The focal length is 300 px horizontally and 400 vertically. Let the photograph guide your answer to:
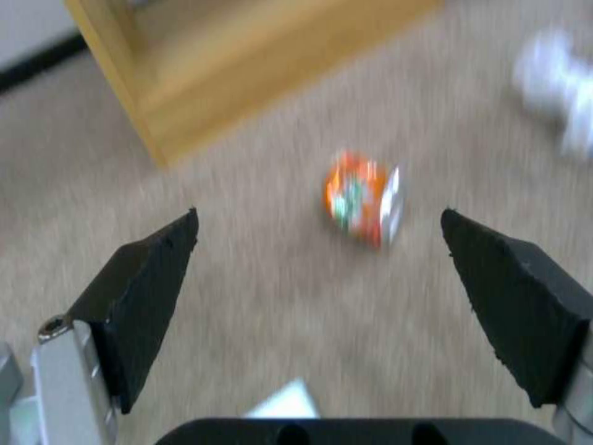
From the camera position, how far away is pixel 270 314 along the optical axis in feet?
1.06

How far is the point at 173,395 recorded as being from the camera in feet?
1.02

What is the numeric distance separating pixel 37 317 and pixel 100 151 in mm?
260

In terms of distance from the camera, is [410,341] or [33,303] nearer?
[410,341]

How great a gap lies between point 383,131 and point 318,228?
0.14 meters

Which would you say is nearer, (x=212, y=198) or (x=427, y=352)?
(x=427, y=352)

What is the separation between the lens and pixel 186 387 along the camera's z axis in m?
0.31

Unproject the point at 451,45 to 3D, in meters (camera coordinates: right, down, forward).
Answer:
(0.231, -0.198, 0.445)

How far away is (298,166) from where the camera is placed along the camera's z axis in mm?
413

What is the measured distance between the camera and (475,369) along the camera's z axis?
25.3cm

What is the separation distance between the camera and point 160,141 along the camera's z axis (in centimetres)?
48.9

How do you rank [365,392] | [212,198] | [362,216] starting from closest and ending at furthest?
[365,392] → [362,216] → [212,198]

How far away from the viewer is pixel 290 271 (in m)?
0.34

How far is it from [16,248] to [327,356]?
55.5cm

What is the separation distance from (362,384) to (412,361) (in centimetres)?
4.7

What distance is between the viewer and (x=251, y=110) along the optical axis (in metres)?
0.50

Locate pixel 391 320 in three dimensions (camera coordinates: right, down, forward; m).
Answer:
(0.091, 0.071, 0.289)
